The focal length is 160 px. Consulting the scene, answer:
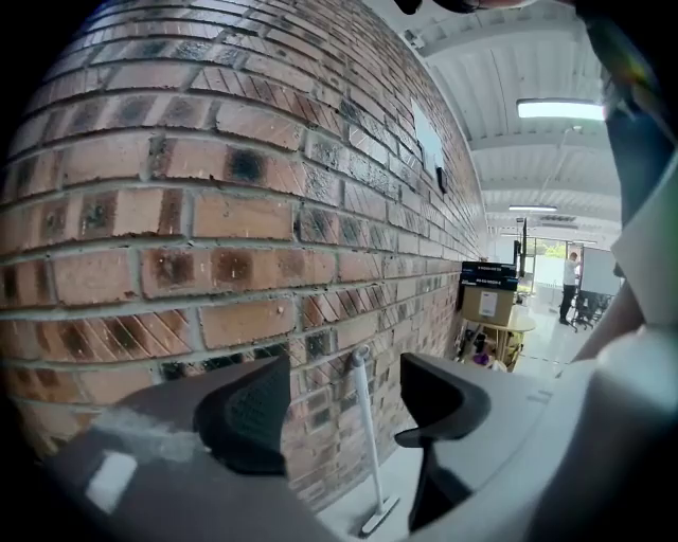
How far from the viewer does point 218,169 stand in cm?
12.4

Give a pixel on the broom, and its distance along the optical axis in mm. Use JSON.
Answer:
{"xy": [363, 394], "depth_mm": 272}

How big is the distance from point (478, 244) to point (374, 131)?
2.23 metres

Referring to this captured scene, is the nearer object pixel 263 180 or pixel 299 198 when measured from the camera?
pixel 263 180

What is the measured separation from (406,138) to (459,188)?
0.72m

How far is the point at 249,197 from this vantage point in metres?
0.15

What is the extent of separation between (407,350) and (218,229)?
547 millimetres

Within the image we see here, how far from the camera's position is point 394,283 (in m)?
0.36

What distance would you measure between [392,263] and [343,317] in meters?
0.17

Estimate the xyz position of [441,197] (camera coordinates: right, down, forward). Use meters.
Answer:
(0.393, -0.316, 0.551)

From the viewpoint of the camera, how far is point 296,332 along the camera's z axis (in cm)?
20.8

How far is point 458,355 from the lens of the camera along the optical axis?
144.0 centimetres

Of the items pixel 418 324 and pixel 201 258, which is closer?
pixel 201 258

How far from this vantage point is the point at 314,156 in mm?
194

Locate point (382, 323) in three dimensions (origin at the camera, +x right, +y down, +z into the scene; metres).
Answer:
(0.088, 0.109, 0.348)

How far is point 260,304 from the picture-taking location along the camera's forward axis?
173 millimetres

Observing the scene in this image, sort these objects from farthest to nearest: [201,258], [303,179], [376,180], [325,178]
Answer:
[376,180]
[325,178]
[303,179]
[201,258]

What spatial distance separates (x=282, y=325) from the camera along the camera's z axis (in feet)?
0.64
